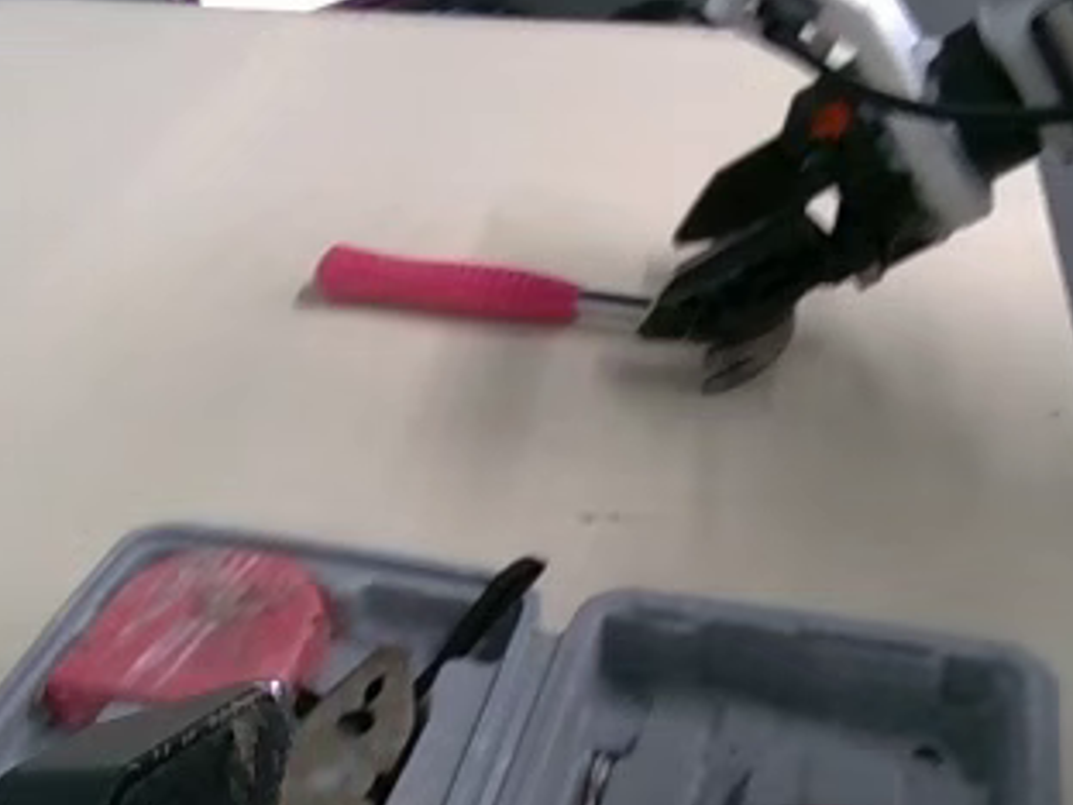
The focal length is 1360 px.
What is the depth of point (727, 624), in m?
0.331
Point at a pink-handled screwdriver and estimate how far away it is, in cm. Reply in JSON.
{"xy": [355, 276], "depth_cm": 48.6}
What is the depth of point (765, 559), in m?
0.370
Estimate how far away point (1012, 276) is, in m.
0.489
